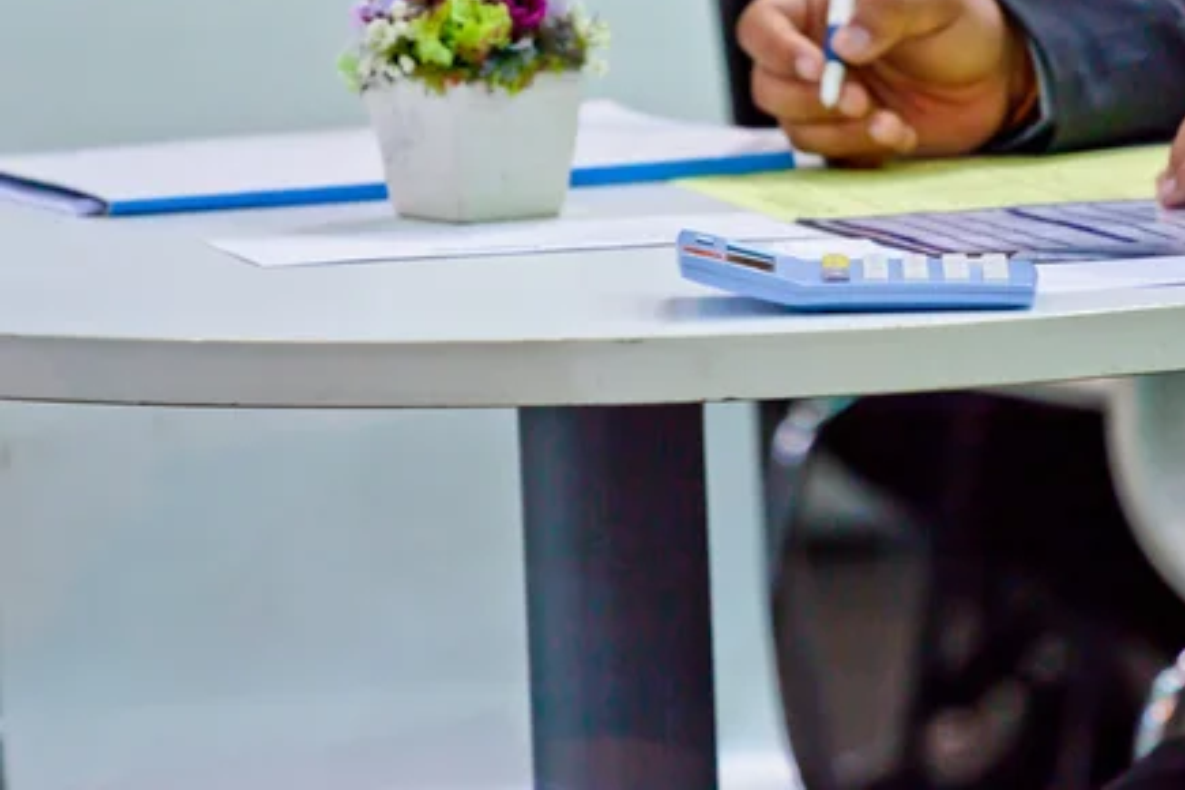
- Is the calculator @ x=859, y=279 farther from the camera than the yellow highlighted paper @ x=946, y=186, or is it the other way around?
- the yellow highlighted paper
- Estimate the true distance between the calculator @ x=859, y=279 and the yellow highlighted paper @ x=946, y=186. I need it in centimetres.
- 34.9 centimetres
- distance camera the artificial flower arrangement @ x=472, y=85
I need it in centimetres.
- 189.6 centimetres
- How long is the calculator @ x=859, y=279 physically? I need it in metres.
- 0.136 metres
